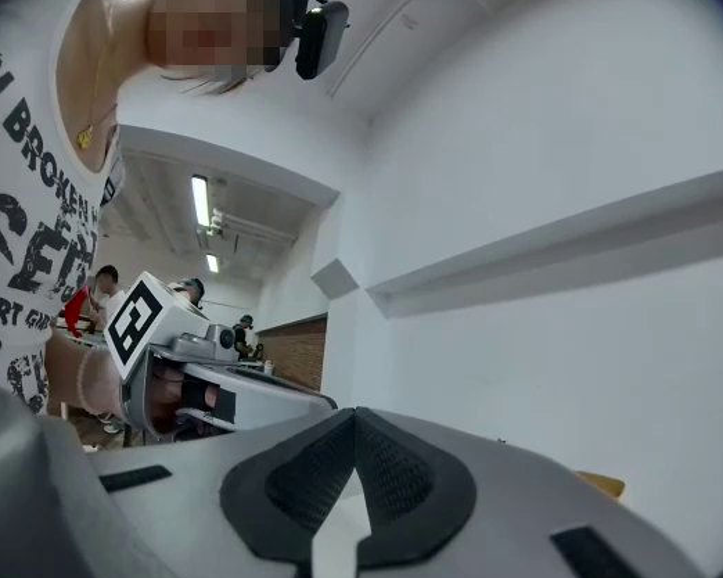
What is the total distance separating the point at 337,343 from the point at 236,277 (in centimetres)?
639.0

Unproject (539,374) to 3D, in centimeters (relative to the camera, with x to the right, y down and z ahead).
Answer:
(59.2, 27.0, 54.0)

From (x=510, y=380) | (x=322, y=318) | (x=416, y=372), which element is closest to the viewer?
(x=510, y=380)

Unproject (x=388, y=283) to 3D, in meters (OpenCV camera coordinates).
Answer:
(0.152, -0.032, 1.175)

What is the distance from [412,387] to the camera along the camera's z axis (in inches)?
38.95

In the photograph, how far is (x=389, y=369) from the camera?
115.9 centimetres

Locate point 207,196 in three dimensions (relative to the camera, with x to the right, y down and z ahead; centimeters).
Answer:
(-274.0, -172.3, 311.1)

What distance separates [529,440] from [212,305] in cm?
744.4

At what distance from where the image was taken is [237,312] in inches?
239.45

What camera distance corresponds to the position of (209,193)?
10.648ft

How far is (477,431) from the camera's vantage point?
2.123 ft

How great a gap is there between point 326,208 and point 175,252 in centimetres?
640.4

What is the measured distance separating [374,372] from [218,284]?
21.859 feet

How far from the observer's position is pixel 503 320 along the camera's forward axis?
704mm

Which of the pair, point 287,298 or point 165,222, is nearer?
point 287,298

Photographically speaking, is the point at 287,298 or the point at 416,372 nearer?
the point at 416,372

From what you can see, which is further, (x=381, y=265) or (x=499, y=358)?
(x=381, y=265)

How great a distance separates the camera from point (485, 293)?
2.612ft

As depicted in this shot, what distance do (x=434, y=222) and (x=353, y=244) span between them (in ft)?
1.891

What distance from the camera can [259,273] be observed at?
6185mm

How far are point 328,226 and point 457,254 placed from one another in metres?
1.073

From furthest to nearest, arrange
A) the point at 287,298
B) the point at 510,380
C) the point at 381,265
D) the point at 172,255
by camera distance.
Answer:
the point at 172,255 > the point at 287,298 > the point at 381,265 > the point at 510,380

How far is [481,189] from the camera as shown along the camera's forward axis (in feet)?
2.489
